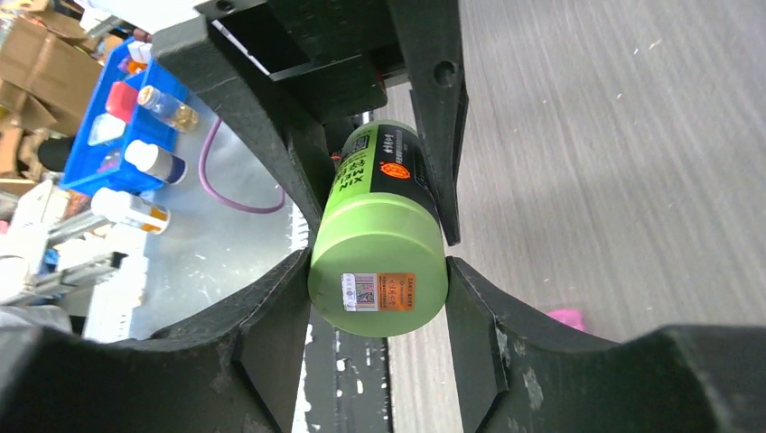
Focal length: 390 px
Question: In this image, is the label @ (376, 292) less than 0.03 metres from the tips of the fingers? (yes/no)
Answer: Yes

